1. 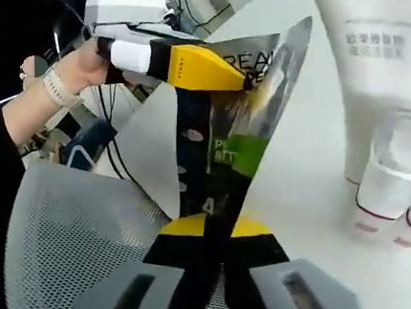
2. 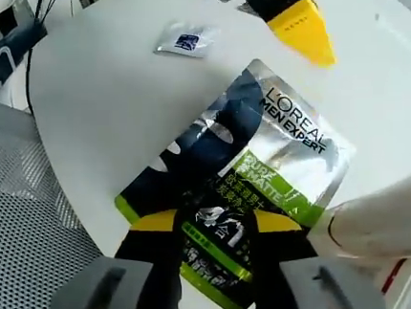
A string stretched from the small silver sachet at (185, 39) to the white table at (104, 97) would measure 106 millimetres.
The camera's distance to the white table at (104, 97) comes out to 168 millimetres.
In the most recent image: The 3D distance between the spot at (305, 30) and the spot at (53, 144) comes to 216 millimetres.
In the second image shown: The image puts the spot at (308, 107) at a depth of 155 millimetres.
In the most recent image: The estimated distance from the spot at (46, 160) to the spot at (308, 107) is 246 millimetres.
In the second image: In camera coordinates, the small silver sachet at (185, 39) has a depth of 193 millimetres.
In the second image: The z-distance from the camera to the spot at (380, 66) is 179 millimetres.
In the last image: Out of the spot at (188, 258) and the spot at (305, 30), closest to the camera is the spot at (305, 30).
